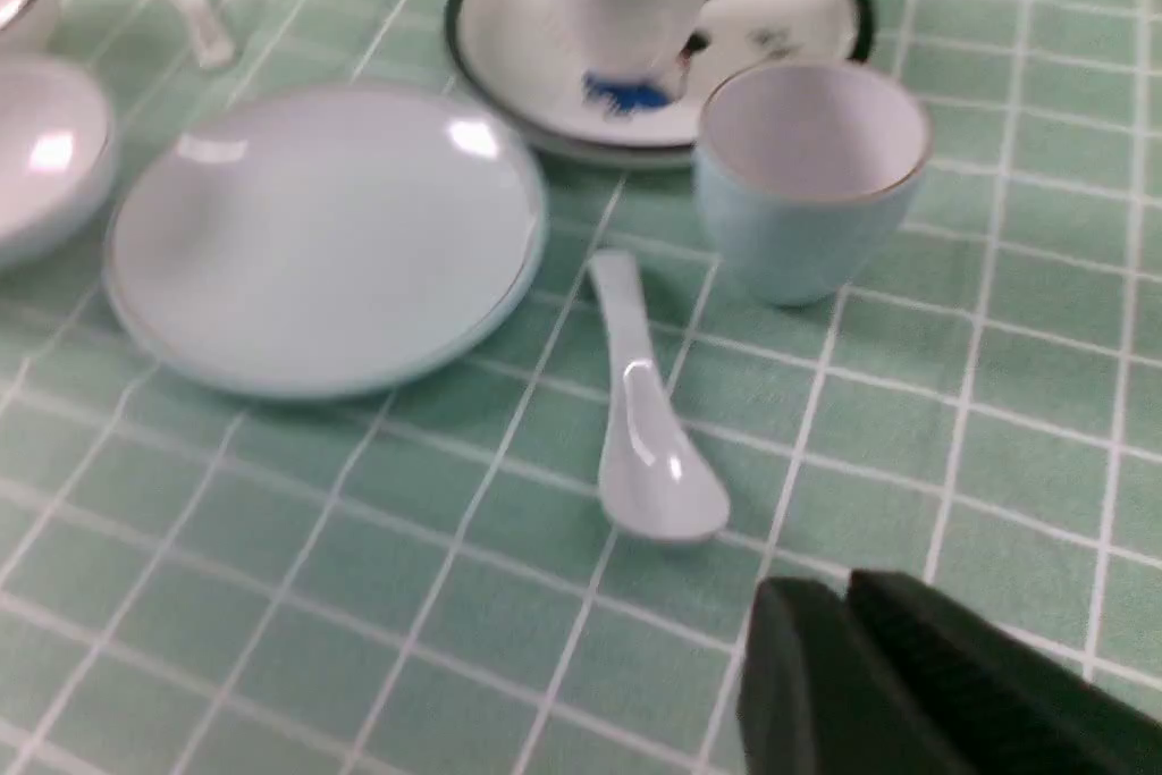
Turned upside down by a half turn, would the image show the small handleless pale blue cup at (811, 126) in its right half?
no
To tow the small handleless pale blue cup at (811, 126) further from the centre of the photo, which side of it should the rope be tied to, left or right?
right
